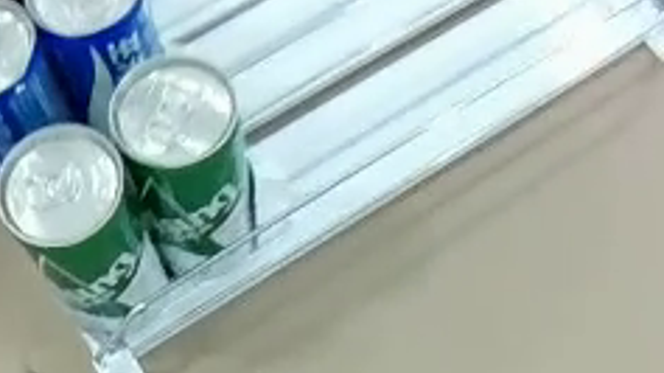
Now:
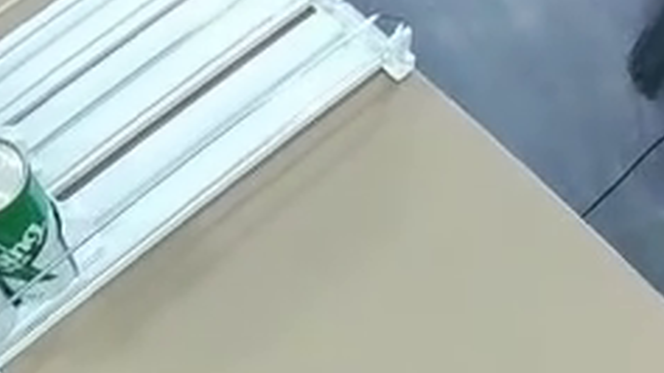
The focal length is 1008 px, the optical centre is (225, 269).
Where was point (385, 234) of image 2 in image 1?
[639, 249]
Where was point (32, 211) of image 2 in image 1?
[229, 167]
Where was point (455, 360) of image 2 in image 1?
out of view
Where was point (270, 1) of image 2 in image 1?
out of view
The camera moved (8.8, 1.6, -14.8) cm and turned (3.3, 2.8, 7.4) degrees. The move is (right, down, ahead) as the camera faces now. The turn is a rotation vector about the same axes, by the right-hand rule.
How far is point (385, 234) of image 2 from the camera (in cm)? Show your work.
Same point in image 1: (639, 249)
Lens distortion: too large to triangulate
Estimated depth ≈ 66.5 cm
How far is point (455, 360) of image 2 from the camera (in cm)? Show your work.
Same point in image 1: out of view, so can't triangulate
Estimated depth ≈ 62.8 cm
